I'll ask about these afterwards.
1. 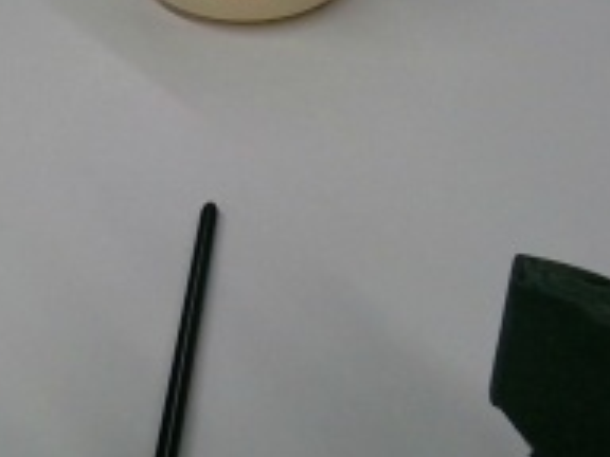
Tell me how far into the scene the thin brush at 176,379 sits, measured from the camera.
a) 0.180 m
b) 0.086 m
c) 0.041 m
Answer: a
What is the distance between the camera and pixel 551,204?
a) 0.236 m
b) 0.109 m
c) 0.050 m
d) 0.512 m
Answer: a
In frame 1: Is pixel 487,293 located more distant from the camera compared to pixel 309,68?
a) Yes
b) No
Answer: b
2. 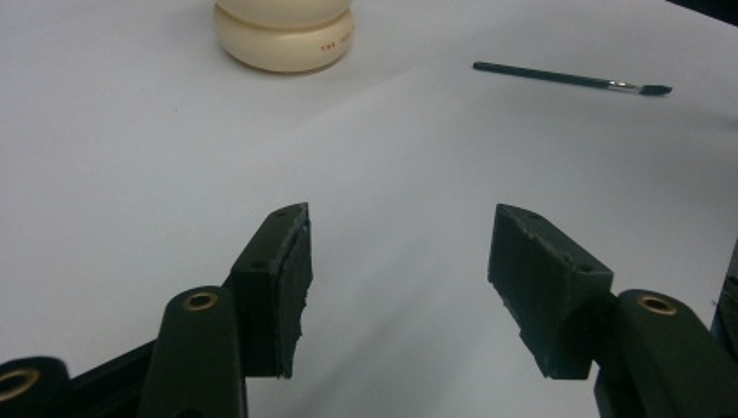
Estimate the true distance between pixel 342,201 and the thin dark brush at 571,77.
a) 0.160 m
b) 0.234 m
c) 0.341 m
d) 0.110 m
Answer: b
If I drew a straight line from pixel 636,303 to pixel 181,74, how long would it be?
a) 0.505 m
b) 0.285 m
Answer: b
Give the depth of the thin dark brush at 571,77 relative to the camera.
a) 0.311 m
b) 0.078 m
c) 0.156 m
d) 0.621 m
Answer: a
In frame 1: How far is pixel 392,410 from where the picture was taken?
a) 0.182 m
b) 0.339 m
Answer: a
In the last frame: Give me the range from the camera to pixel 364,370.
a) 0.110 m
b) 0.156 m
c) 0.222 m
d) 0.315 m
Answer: b
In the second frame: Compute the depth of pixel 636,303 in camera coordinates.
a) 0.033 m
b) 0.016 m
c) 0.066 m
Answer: c
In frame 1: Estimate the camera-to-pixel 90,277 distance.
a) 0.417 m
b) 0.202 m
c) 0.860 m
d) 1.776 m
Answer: b
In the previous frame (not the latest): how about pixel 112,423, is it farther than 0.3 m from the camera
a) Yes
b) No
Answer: b
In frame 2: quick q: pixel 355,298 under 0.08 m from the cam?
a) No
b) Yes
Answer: a
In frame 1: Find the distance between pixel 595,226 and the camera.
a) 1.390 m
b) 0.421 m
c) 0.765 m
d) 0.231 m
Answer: d
